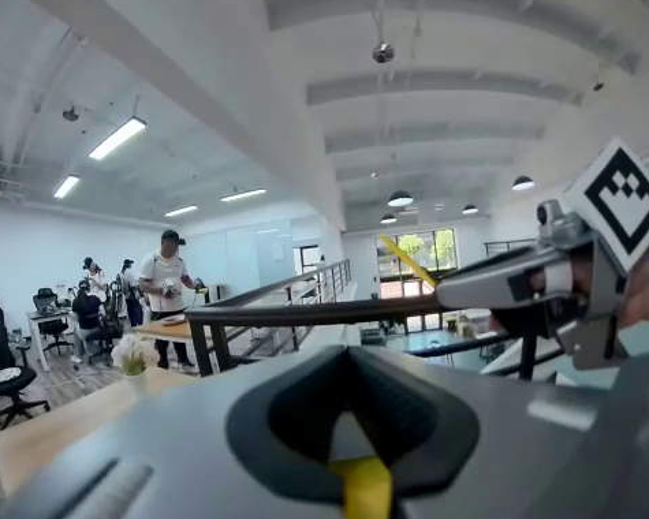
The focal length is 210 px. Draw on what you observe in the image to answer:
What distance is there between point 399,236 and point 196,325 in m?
6.076

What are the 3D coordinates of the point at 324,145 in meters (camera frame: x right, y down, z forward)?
(-0.026, -2.469, 4.075)

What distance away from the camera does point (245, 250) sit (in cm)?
538.3

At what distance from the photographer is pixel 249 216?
540.3 cm

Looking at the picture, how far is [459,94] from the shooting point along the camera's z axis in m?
2.585

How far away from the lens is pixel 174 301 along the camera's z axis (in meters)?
1.942

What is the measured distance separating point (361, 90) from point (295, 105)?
1111 mm

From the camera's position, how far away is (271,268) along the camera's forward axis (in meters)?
5.387

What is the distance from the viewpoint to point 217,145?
353.5 centimetres

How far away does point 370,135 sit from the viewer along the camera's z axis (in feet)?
13.206

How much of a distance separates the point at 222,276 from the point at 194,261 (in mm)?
978

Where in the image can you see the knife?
(409,262)

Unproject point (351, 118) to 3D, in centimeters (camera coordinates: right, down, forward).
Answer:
(49.4, -271.6, 341.4)

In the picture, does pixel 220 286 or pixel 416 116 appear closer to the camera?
pixel 416 116

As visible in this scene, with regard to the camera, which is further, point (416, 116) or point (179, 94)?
point (416, 116)

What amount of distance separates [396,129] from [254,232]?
4.344 m

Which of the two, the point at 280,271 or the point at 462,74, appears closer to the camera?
the point at 462,74

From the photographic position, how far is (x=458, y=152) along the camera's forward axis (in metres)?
4.325
